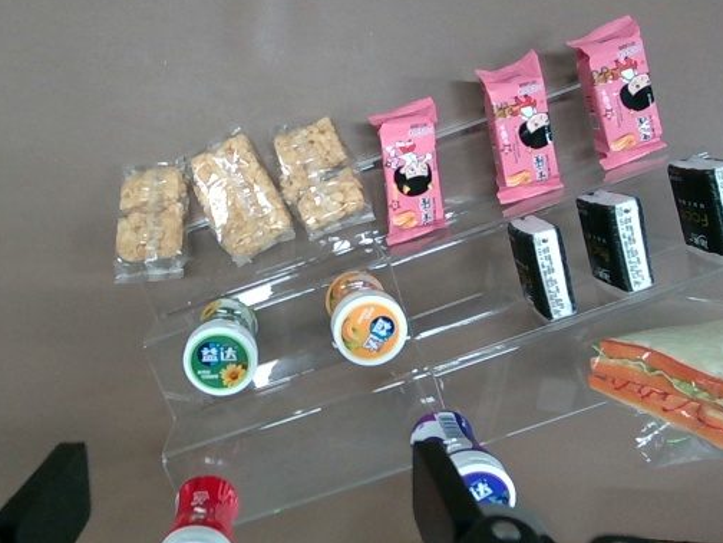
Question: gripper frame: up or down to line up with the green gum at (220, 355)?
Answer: down

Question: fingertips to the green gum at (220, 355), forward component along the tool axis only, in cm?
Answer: 24.8 centimetres

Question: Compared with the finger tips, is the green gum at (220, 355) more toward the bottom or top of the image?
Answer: top

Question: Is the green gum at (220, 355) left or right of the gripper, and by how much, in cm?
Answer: 4.3 centimetres to the left

